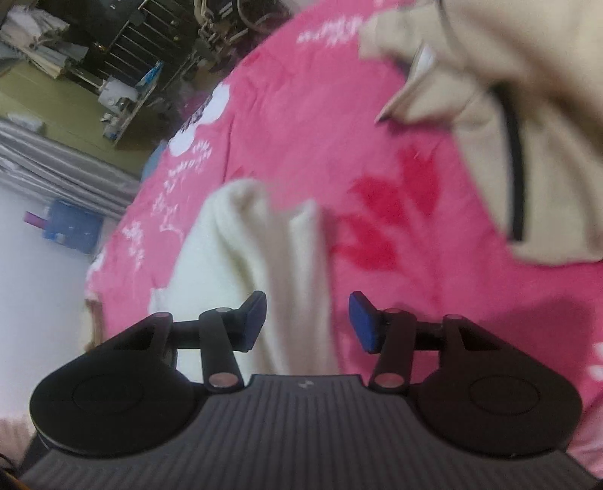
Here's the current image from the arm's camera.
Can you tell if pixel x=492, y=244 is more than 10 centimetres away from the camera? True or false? true
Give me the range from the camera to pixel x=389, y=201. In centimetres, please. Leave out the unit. 23.3
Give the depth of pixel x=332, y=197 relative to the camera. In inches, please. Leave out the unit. 10.7
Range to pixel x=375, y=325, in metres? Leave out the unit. 0.091
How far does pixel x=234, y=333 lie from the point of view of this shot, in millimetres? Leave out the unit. 91
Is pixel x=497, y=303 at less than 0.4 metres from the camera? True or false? true
